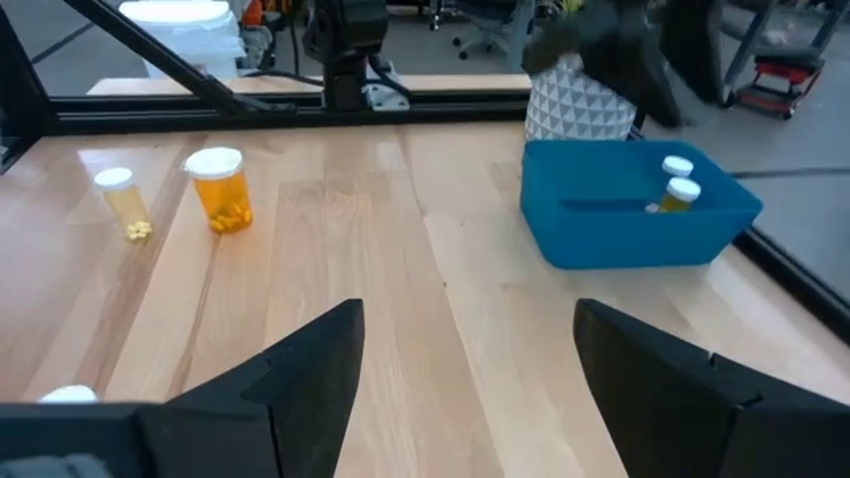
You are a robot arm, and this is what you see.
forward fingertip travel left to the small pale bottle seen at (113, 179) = 24 cm
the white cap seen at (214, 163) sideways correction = left 19 cm
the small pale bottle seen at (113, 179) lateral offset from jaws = left 26 cm
